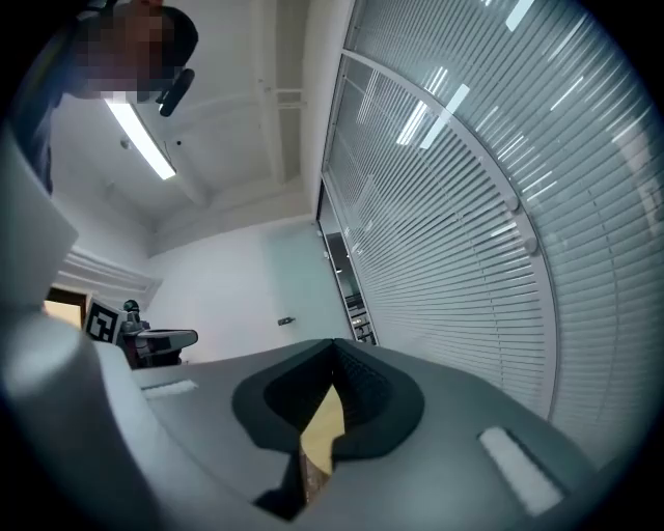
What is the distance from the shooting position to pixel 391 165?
24.16 inches

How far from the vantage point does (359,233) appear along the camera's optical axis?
1.099 m

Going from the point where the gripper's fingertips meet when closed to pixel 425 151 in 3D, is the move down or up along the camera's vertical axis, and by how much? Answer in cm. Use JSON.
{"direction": "up", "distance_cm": 43.8}

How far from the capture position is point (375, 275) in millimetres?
1025

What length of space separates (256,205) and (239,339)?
2.090 metres

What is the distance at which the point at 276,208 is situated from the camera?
8.003ft

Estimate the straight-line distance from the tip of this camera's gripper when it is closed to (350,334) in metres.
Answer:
2.126

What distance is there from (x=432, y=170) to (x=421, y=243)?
27.9 cm

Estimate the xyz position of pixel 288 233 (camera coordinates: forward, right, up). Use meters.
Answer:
(2.207, -0.659, 0.421)

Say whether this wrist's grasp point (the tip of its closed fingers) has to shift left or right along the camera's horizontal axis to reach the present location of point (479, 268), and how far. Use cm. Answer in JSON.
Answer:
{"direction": "right", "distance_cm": 44.1}

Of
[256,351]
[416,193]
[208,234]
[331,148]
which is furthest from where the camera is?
[208,234]

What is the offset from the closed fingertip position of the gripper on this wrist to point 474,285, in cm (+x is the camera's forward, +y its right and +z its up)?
(28.5, 44.7, -1.9)

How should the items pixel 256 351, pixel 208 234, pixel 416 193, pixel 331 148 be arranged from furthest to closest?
pixel 208 234 > pixel 256 351 > pixel 331 148 > pixel 416 193

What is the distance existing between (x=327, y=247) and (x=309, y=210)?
774 millimetres

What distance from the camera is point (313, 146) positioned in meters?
1.462

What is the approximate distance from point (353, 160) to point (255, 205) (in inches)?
82.99

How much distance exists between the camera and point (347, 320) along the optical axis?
2046mm

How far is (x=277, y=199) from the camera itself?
8.147 feet

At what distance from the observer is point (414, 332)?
2.396 feet

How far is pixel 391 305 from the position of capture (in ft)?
2.966

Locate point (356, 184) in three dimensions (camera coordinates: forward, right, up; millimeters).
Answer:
(962, 146, 519)

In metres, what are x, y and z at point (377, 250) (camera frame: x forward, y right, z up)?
(0.941, 0.264, 0.076)

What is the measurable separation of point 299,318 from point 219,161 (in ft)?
8.508

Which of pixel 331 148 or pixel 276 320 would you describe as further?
pixel 276 320

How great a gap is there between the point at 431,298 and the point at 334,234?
7.073 feet

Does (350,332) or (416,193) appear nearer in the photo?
(416,193)

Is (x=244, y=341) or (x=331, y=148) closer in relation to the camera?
(x=331, y=148)
